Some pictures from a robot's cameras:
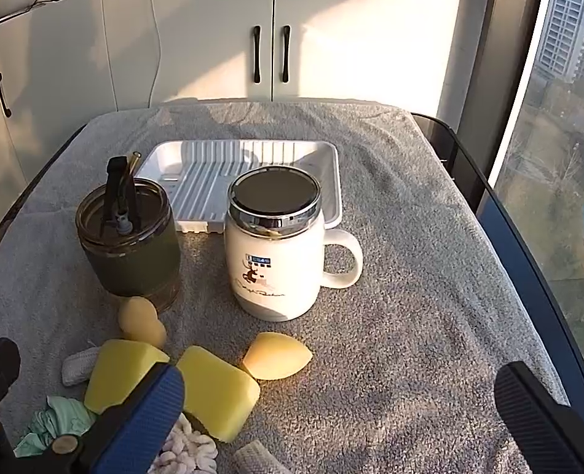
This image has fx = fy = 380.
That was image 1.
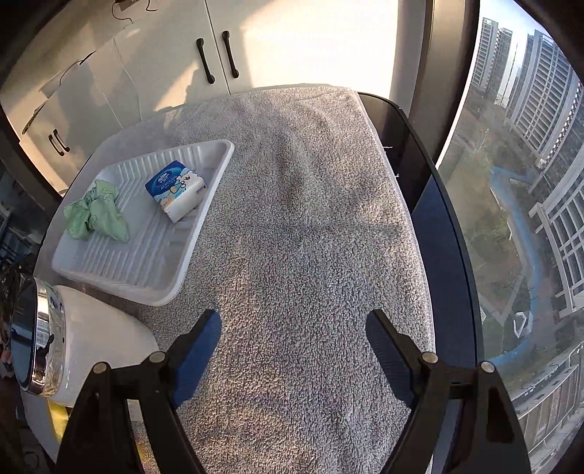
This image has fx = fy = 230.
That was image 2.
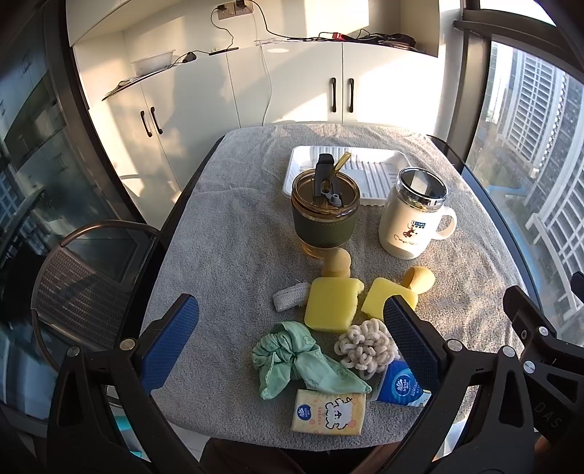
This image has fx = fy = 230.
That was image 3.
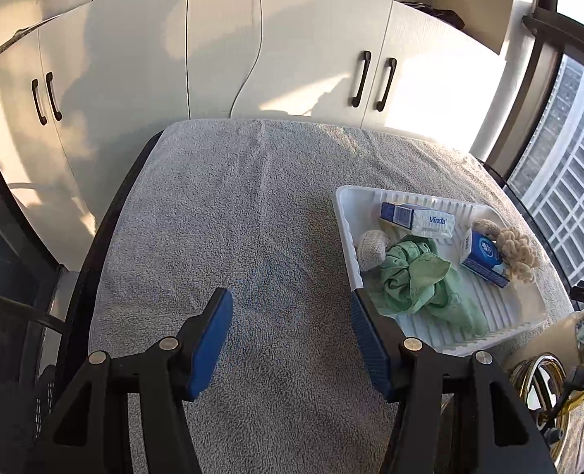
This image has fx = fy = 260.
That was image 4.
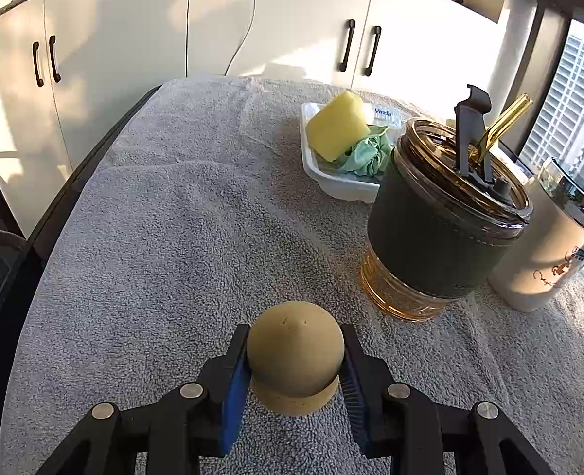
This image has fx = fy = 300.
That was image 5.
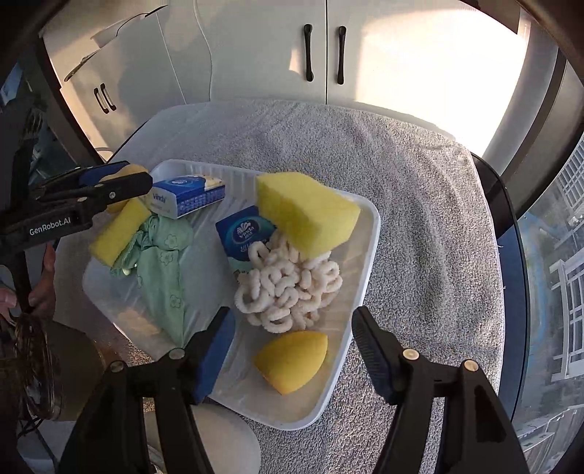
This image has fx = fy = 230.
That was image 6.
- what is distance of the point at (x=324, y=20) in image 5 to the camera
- approximately 51.8 cm
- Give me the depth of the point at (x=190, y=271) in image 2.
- approximately 18.8 cm
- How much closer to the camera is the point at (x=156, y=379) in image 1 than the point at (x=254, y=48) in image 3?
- 44.4 cm
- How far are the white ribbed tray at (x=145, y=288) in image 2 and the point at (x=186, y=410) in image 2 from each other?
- approximately 11.9 cm
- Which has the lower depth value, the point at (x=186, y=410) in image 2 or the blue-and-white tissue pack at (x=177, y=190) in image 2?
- the point at (x=186, y=410) in image 2
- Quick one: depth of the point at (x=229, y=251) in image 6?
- approximately 17.6 cm
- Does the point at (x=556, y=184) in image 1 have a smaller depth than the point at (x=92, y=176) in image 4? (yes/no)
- no
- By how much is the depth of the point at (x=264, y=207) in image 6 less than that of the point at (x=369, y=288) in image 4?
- 7.0 cm
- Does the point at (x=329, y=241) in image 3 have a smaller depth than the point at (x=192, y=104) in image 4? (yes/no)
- yes
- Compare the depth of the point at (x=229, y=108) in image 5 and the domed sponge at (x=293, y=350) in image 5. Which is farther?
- the point at (x=229, y=108) in image 5
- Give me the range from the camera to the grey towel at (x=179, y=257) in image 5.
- approximately 20.0 cm
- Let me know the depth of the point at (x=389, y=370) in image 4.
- approximately 6.7 cm
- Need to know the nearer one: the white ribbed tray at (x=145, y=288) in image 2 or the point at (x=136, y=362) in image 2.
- the point at (x=136, y=362) in image 2
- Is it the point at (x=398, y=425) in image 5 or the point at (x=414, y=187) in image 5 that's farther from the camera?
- the point at (x=414, y=187) in image 5
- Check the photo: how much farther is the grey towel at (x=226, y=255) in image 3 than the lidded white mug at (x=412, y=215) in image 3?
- approximately 9.3 cm
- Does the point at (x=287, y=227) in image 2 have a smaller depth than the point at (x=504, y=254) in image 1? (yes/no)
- yes
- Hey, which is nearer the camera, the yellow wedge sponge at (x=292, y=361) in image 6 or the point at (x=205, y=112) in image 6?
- the yellow wedge sponge at (x=292, y=361) in image 6
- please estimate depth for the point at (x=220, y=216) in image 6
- approximately 22.6 cm
